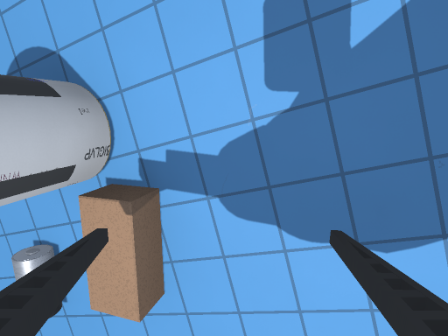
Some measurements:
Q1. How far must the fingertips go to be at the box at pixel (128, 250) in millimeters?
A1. ~61 mm.

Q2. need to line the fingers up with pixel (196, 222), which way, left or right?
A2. Left.

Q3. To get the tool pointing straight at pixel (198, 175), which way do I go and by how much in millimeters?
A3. 13 mm left and 17 mm up.

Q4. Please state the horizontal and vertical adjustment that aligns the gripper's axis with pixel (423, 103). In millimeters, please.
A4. 91 mm right and 59 mm up.

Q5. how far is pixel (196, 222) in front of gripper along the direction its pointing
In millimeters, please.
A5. ~44 mm.

